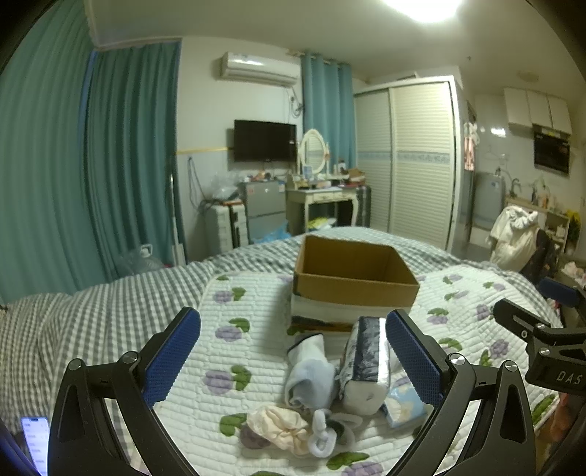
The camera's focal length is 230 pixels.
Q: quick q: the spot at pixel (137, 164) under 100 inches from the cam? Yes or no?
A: Yes
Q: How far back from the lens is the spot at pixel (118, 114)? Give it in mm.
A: It's 1303 millimetres away.
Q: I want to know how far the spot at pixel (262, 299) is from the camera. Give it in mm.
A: The camera is 448 millimetres from the spot at pixel (262, 299).
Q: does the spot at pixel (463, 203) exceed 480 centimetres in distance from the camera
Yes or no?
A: No
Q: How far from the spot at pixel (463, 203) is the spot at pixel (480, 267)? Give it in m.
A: It comes to 2.134 metres.
